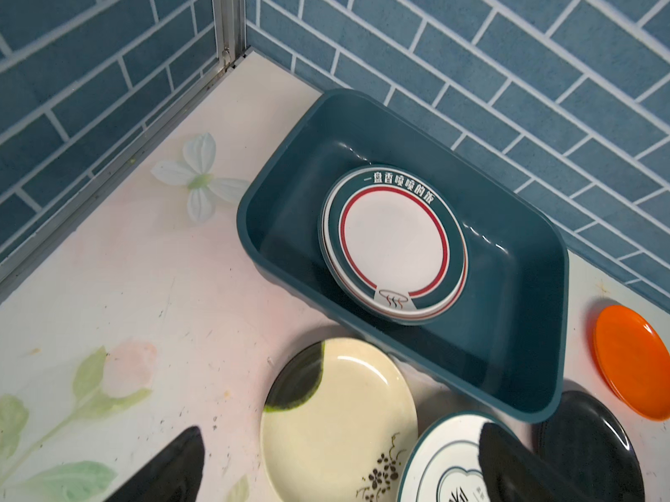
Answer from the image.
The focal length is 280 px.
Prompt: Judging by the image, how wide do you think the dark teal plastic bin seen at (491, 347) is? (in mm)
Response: 356 mm.

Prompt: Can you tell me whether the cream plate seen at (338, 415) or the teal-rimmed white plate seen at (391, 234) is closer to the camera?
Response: The cream plate.

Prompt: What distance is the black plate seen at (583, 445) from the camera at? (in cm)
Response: 34.5 cm.

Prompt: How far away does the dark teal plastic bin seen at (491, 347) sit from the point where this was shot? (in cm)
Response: 35.5 cm.

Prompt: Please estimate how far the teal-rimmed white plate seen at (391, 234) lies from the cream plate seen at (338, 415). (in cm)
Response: 19.8 cm.

